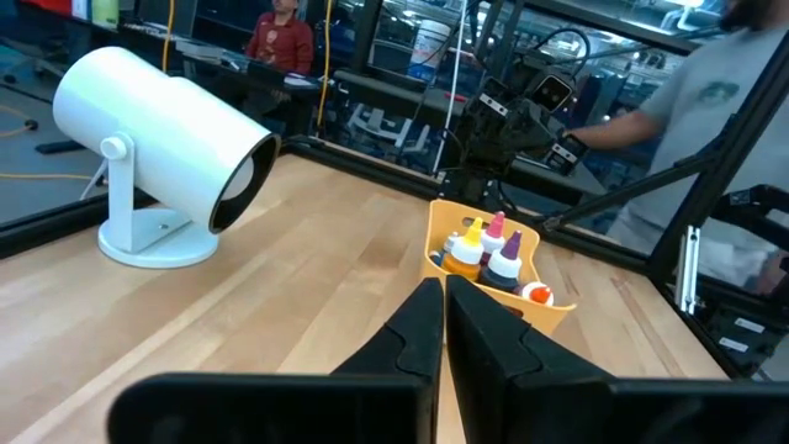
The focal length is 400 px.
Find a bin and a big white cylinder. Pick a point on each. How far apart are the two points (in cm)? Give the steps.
Bin: at (450, 213), depth ≈ 52.7 cm
Big white cylinder: at (199, 141), depth ≈ 31.6 cm
Gap across the image ≈ 23.3 cm
Depth gap = 52.7 − 31.6 = 21.1 cm
Total distance = √(gap across the image² + depth gap²) = √(23.3² + 21.1²) = 31.4 cm
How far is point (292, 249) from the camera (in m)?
0.455
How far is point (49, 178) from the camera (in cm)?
195.7
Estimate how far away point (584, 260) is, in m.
0.702
